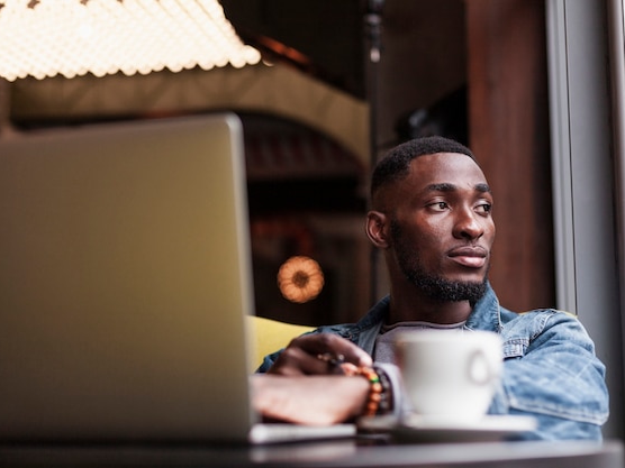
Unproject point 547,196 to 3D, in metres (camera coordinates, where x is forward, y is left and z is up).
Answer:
(2.54, -0.74, 0.12)

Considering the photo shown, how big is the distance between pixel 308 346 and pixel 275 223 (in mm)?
9455

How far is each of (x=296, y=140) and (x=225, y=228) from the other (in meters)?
7.62

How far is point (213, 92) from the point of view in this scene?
23.0ft

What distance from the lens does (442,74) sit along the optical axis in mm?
3791

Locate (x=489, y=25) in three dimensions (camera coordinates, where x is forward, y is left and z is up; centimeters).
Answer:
(285, -63, 74)

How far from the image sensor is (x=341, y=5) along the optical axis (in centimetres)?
457

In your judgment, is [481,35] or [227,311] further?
[481,35]

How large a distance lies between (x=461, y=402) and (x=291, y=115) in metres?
6.27

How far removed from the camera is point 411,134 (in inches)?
131

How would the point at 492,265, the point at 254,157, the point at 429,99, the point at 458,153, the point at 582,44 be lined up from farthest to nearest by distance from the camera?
the point at 254,157 > the point at 429,99 > the point at 492,265 > the point at 582,44 > the point at 458,153

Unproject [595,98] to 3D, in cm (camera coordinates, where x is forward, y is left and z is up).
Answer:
(218, -77, 37)

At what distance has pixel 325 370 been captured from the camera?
1.19m

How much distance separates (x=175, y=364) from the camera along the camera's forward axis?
0.75 meters

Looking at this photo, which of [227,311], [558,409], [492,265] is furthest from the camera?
[492,265]

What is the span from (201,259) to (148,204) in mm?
73

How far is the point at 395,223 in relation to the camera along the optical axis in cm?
187

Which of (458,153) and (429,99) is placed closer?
(458,153)

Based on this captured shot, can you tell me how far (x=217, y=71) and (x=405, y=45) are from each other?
9.90 feet

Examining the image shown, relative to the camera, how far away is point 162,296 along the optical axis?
756mm

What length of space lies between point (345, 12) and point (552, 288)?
2.67 meters

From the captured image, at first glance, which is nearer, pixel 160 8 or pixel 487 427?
pixel 487 427

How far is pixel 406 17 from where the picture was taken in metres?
4.31
